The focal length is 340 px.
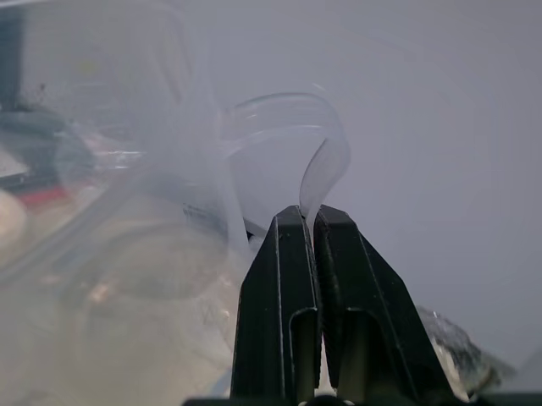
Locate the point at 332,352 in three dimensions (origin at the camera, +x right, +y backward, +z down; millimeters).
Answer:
(13, -68, 30)

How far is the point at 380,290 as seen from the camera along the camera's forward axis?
0.208 feet

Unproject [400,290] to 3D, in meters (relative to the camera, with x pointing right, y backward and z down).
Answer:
(0.028, -0.069, 0.018)

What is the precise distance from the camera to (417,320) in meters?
0.06

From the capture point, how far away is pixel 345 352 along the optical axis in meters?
0.06

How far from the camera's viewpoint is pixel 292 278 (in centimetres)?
6.4

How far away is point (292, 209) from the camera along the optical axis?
89 millimetres

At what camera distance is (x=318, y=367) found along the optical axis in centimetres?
7.4

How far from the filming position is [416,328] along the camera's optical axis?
0.06m

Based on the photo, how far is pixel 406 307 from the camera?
0.210 feet

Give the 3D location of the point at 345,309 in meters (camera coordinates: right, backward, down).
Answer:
(0.014, -0.059, 0.019)

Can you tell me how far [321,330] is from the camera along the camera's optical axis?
6.7 cm
